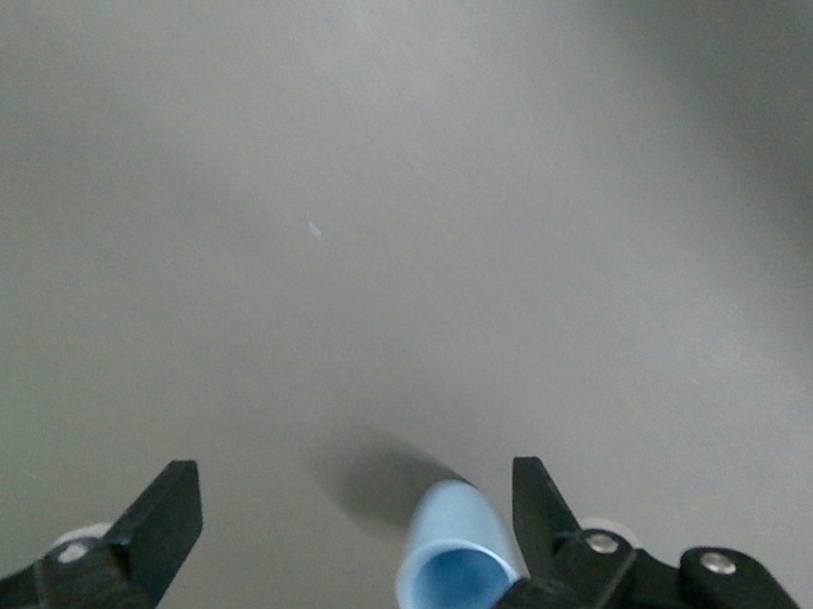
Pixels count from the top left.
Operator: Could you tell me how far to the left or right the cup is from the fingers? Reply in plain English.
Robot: Just about 6.3 cm to the right.
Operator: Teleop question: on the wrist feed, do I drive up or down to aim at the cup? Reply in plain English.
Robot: Nudge it down.
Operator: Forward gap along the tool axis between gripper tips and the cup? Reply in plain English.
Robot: Estimated 16.3 cm.
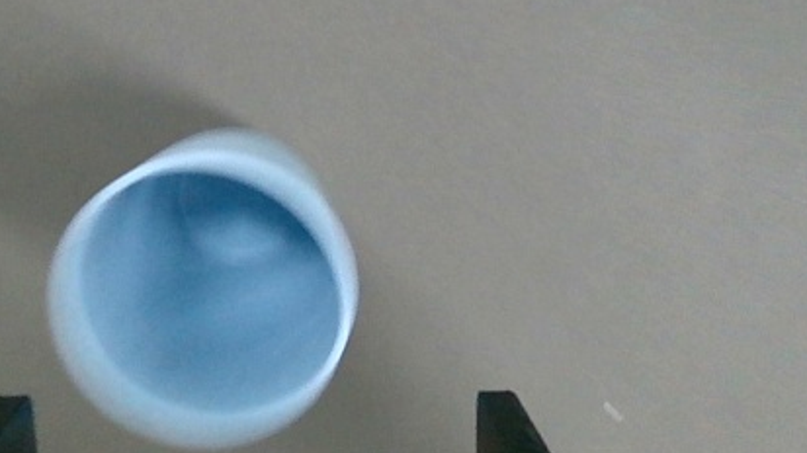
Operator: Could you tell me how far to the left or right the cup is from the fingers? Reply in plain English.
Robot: Just about 2.8 cm to the left.
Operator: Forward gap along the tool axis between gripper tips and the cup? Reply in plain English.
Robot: Estimated 11.8 cm.
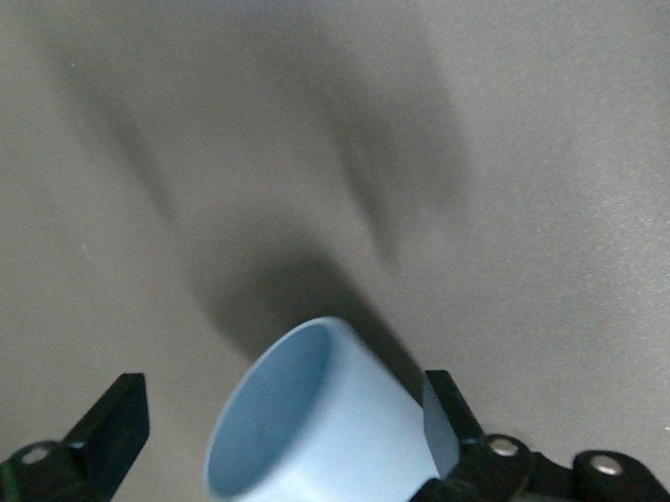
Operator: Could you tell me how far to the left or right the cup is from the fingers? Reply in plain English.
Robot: Just about 1.0 cm to the right.
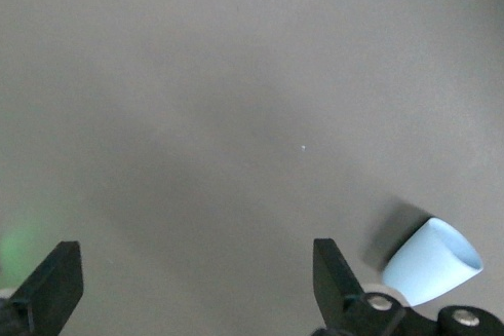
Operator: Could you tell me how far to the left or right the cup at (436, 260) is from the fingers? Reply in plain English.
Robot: Just about 27.5 cm to the right.
